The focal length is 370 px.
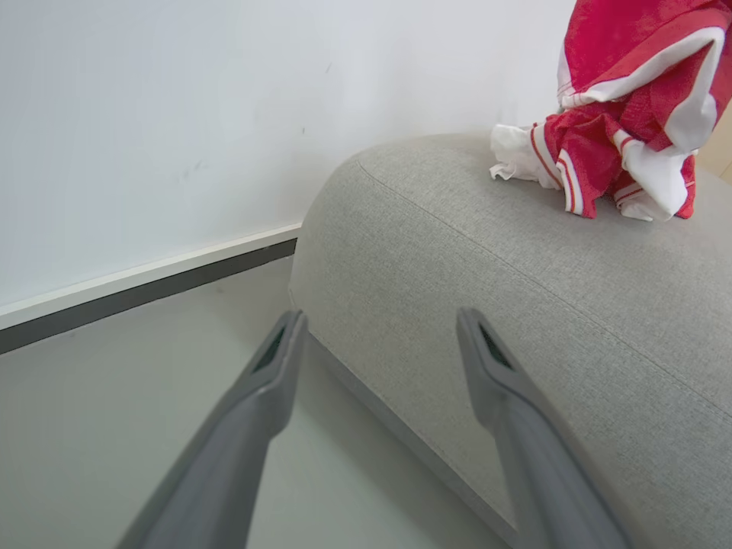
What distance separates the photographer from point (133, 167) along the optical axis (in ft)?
1.533

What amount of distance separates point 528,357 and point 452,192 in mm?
174

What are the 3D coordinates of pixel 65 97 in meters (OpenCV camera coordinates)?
(-0.306, -0.180, 0.379)

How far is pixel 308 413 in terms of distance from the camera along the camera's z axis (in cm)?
51.2

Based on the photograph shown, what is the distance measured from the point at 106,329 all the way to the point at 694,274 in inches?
28.02

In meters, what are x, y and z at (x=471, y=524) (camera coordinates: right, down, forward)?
(0.133, 0.315, 0.444)

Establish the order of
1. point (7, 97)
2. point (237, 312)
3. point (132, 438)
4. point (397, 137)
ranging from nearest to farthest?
point (7, 97)
point (132, 438)
point (237, 312)
point (397, 137)

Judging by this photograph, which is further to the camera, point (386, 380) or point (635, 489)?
point (386, 380)

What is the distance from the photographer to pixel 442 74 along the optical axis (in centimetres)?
80.9

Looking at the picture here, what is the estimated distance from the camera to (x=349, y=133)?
71.5cm

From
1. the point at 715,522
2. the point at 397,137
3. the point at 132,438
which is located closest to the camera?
the point at 715,522

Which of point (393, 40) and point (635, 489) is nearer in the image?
point (635, 489)

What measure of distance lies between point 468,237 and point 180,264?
0.456 metres

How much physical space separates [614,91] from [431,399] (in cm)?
32.4

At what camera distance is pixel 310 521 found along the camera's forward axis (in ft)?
1.334

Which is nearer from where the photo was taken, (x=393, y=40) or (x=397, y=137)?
(x=393, y=40)

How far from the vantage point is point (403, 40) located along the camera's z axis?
676mm

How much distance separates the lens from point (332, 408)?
0.529 meters

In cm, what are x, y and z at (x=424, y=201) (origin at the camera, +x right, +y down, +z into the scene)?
(5.8, -7.2, 37.2)

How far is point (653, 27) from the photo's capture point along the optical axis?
0.983ft

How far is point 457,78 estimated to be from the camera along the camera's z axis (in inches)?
33.89

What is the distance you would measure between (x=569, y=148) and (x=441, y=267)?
0.156 metres

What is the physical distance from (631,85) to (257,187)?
516 millimetres
